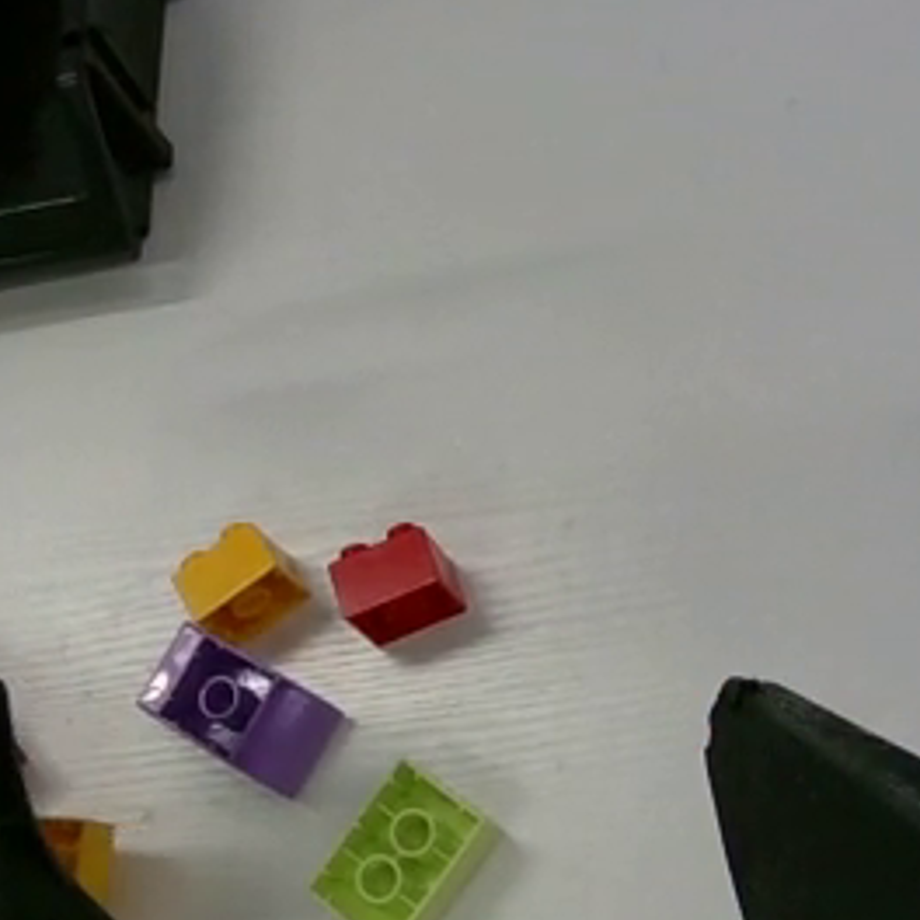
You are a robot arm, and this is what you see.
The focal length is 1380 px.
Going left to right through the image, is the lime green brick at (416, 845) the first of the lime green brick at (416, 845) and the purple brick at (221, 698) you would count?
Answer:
no
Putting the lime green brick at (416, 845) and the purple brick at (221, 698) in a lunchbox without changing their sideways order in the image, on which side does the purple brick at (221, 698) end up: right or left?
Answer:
left
